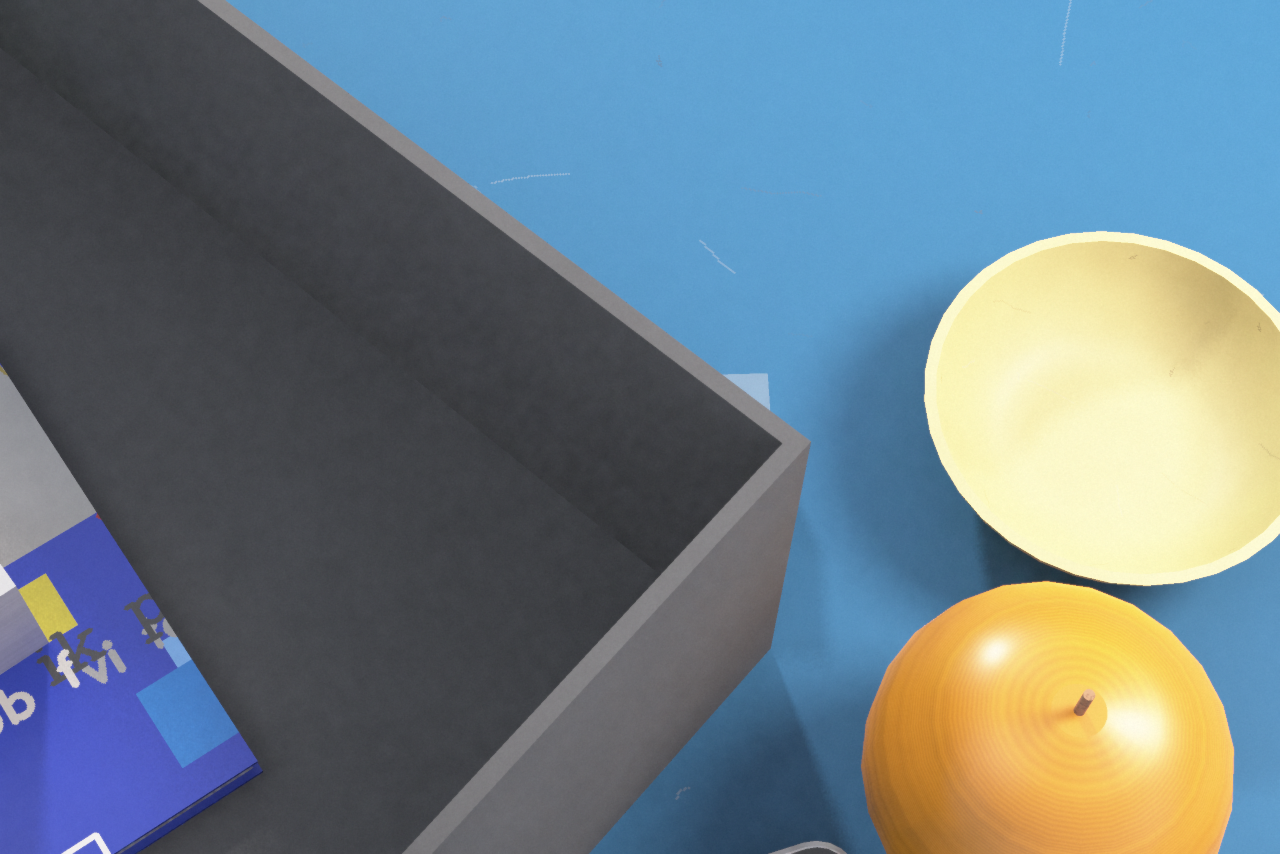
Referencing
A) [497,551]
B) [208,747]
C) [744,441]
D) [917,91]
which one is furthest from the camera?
[917,91]

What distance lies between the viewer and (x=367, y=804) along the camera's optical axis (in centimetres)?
49.9

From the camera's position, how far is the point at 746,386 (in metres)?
0.524

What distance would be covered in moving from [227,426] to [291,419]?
0.017m

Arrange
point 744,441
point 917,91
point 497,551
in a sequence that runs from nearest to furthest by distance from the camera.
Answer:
point 744,441
point 497,551
point 917,91

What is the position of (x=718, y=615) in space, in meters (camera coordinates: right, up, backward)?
(0.017, -0.041, -0.447)

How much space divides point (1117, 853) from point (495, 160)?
27.0cm

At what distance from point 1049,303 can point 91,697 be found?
0.271m

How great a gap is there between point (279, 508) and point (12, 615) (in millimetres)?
80

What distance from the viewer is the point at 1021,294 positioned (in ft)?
1.801

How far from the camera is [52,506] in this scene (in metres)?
0.524

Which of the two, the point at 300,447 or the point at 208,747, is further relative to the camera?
the point at 300,447

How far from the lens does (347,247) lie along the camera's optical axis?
0.513 metres

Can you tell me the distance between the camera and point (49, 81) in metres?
0.590

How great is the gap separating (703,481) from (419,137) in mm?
181

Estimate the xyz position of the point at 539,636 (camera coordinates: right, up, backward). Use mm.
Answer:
(-26, -53, -519)

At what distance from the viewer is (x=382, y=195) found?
0.470 m

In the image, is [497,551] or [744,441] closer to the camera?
[744,441]

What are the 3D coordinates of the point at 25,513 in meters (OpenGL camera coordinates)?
(-0.158, -0.022, -0.523)

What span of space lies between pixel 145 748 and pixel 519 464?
12.1 cm

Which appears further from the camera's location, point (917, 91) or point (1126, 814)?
point (917, 91)

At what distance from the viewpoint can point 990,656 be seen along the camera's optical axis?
44.5 centimetres

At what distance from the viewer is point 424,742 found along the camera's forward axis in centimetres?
50.7
